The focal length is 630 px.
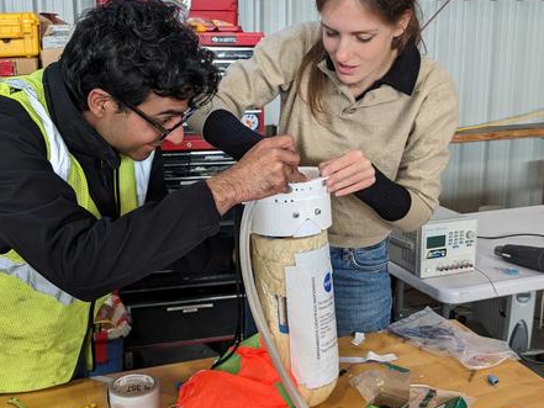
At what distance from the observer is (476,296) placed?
1.83 metres

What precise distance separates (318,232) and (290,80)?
0.57m

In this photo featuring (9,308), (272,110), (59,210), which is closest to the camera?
(59,210)

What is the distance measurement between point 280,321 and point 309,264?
0.11m

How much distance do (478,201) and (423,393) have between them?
2.92m

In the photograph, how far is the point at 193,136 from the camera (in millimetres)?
2597

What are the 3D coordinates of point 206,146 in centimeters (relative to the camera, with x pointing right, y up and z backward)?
(-27, 24, -263)

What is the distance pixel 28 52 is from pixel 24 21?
0.40ft

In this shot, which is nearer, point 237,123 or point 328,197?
point 328,197

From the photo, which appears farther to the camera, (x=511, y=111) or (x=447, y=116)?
(x=511, y=111)

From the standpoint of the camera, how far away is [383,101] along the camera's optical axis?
54.4 inches

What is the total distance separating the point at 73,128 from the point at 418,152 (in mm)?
753

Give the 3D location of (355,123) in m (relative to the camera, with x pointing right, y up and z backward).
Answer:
(0.19, 0.18, -1.41)

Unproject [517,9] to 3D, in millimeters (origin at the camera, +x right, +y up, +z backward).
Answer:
(1428, 1135, -3678)

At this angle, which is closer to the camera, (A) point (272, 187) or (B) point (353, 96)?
(A) point (272, 187)

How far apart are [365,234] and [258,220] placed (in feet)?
1.79

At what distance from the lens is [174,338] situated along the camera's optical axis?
2.56 metres

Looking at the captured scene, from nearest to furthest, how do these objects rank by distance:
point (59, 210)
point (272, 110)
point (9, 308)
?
point (59, 210), point (9, 308), point (272, 110)

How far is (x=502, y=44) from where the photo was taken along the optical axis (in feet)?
12.2

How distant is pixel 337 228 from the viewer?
58.6 inches

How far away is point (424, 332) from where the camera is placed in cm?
137

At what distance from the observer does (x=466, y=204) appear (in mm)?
3832

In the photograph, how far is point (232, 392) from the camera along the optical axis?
95 centimetres
